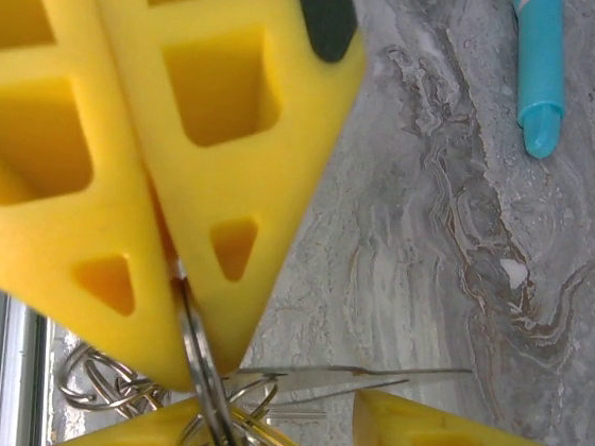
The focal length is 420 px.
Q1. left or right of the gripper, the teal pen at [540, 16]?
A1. right

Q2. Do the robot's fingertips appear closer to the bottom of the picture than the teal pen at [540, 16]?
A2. yes

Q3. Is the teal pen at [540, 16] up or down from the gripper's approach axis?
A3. up

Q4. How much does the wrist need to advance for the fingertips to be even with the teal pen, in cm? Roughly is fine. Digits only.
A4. 34

